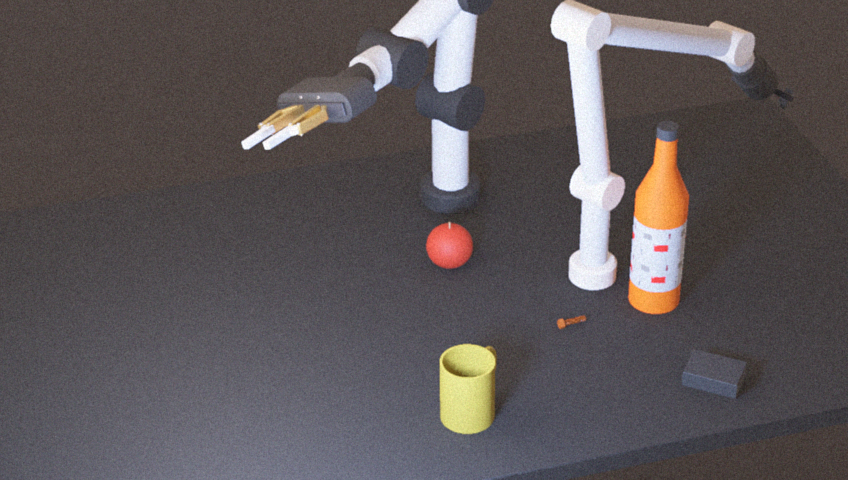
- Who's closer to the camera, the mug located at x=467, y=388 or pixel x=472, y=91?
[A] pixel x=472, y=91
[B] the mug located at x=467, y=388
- B
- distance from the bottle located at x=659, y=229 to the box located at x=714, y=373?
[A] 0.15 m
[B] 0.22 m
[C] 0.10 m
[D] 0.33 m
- B
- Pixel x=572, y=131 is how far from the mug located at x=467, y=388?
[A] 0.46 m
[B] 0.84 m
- B
